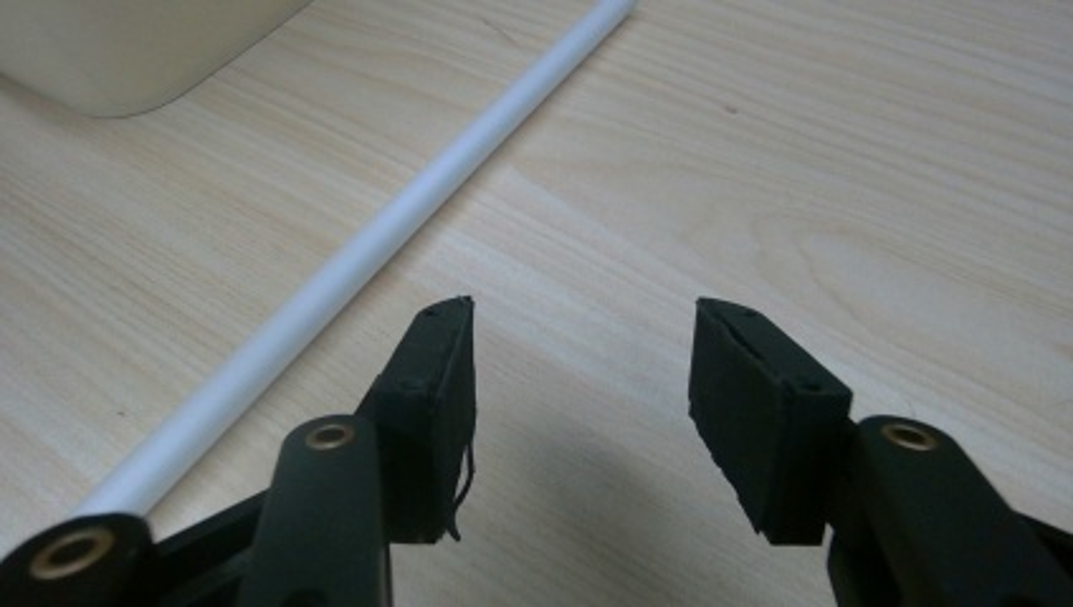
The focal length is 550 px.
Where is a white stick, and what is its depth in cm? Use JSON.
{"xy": [168, 451], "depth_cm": 12.5}
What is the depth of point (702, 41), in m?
0.203
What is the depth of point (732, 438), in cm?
8.1
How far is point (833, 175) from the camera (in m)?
0.170
